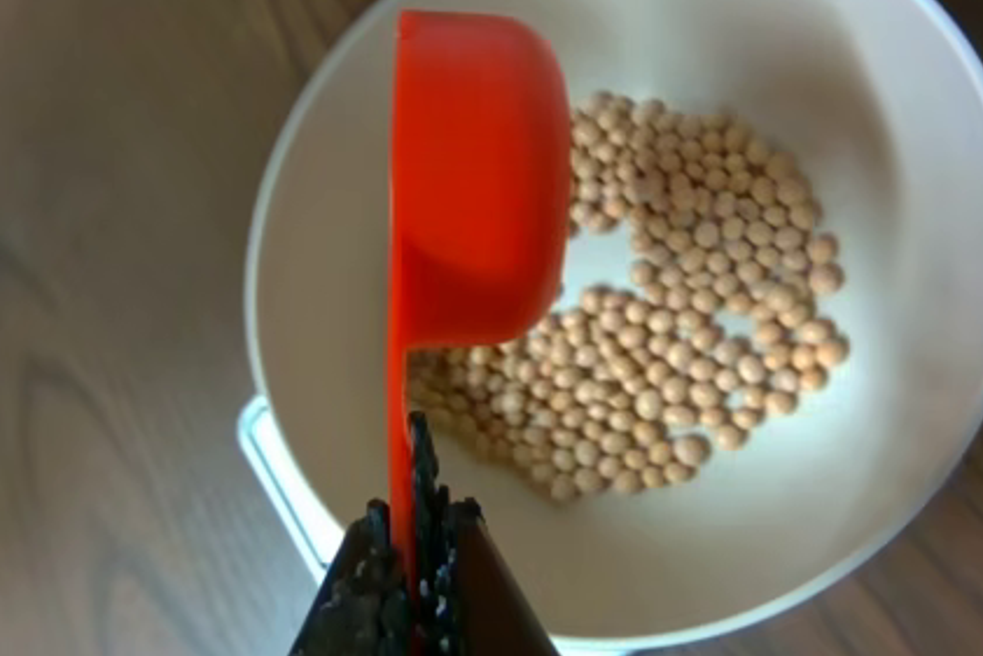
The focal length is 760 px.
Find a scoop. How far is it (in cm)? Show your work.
Pixel: (482, 96)
Edges: (391, 304), (547, 306)
Size in the image = √((547 - 391)² + (306 - 304)²) = 156 px
True size ≈ 2.4 cm
Distance from the camera = focal length × true size / size in the image = 760 × 2.4 / 156 = 11.7 cm
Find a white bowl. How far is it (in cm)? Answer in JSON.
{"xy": [710, 3], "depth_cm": 17.9}
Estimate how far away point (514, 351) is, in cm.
22.3
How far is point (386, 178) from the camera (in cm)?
22.6
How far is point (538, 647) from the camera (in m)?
0.06
